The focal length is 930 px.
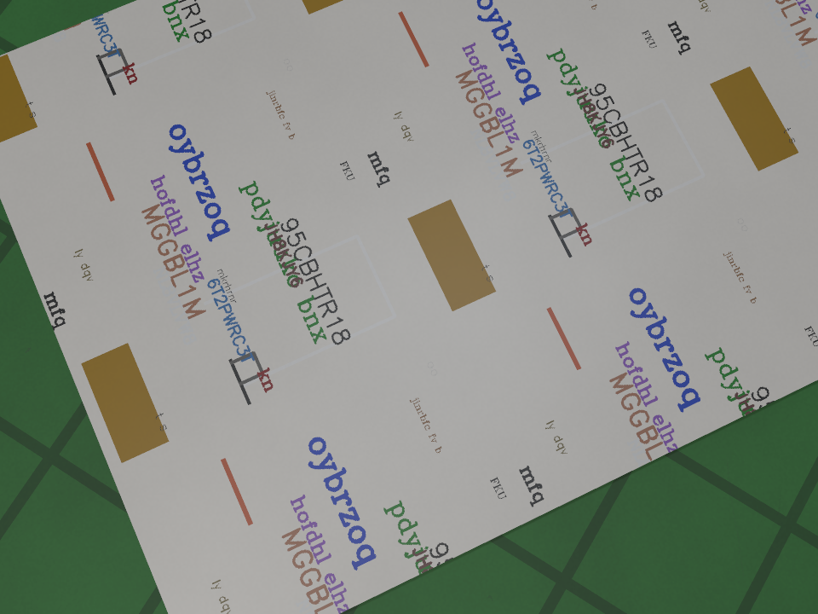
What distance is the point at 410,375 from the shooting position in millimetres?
223

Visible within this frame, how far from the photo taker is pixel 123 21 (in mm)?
238

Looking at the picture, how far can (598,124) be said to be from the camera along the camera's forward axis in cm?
23.6

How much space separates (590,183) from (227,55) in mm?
98

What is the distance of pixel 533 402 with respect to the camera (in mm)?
222

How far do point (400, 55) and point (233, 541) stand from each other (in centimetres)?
12.7

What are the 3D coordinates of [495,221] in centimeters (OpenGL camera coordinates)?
(2.1, 2.1, -23.1)

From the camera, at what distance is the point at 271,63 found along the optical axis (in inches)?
9.33

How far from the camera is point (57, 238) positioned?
227 millimetres

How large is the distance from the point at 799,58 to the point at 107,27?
0.18m

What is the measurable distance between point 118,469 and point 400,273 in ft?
0.27

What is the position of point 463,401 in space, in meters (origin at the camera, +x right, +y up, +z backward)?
(0.013, -0.023, -0.222)

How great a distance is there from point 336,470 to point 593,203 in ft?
0.30

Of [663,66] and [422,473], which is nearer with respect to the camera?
[422,473]

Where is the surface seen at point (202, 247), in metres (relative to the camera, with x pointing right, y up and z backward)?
(-0.051, 0.015, -0.227)

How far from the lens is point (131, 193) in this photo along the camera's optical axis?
0.23 m

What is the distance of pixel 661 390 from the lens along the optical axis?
0.22m

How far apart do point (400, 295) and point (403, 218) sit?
0.02 m

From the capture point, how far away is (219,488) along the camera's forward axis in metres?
0.22
